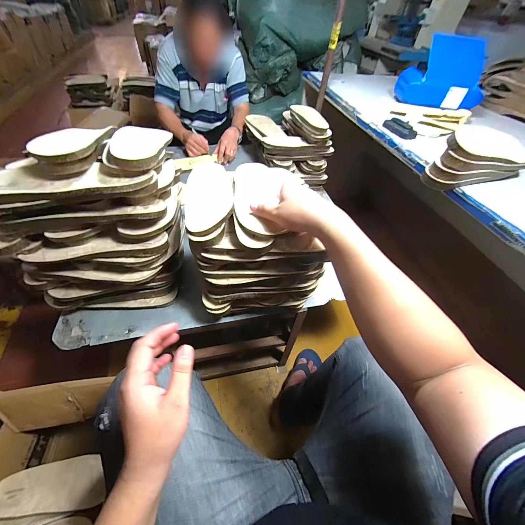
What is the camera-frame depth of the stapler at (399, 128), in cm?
70.3
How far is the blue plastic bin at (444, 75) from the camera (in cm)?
81.9
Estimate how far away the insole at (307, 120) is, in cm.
97.0
